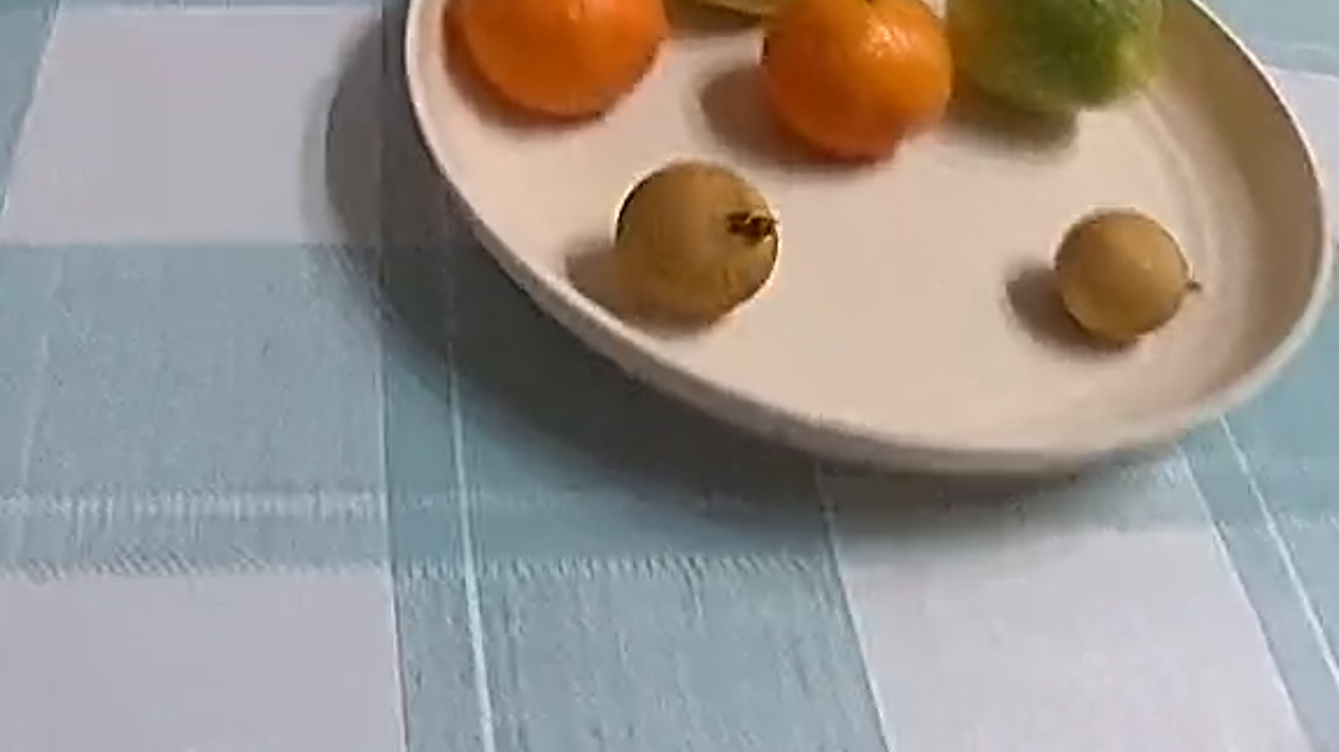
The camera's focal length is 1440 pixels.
Does the brownish round fruit at (692, 250) surpass 0.6 in in width? True or false?
Answer:
True.
So how far is the cream plate at (900, 334) from the brownish round fruit at (692, 250), in inches?
Answer:
Roughly 1.9 in.
Work out how far the brownish round fruit at (692, 250) is from the camera's viewpoint. I need it in inches.
Answer:
Roughly 9.7 in.
